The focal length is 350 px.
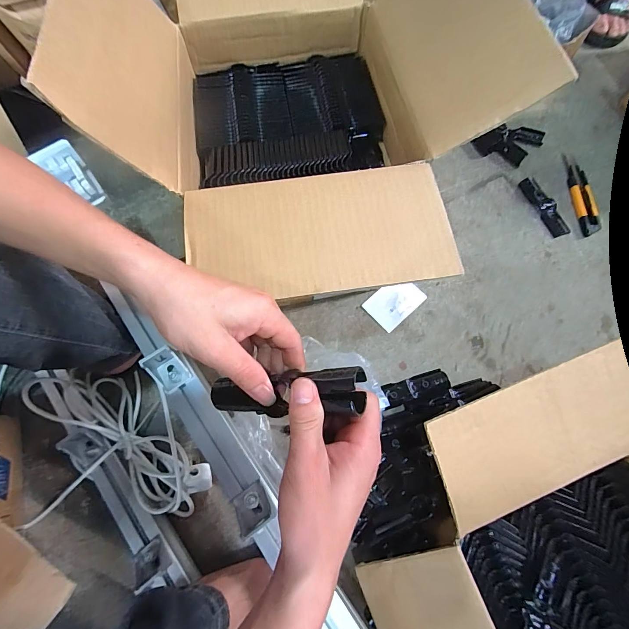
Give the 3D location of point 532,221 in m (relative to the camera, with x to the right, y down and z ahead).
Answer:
(0.410, -0.175, 0.654)

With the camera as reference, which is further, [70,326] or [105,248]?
[70,326]

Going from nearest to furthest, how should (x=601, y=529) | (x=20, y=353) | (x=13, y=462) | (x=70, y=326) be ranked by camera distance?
1. (x=20, y=353)
2. (x=70, y=326)
3. (x=601, y=529)
4. (x=13, y=462)

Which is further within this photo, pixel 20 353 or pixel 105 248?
pixel 20 353

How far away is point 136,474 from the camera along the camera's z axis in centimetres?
47.5

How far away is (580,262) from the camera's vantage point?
0.625m

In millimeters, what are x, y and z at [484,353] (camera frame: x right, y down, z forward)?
(281, 65, 575)

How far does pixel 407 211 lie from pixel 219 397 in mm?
258

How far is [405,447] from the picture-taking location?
1.596 feet

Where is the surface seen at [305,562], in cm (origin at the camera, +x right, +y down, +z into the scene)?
(-0.6, 15.5, 21.8)

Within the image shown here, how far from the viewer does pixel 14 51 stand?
1.832 ft

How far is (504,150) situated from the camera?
70.0cm

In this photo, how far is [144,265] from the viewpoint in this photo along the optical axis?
23.4cm

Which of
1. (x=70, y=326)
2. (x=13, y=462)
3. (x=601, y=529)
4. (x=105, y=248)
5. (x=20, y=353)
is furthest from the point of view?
(x=13, y=462)

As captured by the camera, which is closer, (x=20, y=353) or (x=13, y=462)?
(x=20, y=353)

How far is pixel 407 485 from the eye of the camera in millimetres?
459

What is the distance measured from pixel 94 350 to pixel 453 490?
0.425 m

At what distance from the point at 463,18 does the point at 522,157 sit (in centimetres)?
36.9

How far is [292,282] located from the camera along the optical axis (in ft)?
1.058

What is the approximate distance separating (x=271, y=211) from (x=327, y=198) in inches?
2.33

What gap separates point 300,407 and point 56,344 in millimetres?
261

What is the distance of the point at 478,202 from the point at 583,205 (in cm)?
18.9

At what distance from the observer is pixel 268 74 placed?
1.724 ft
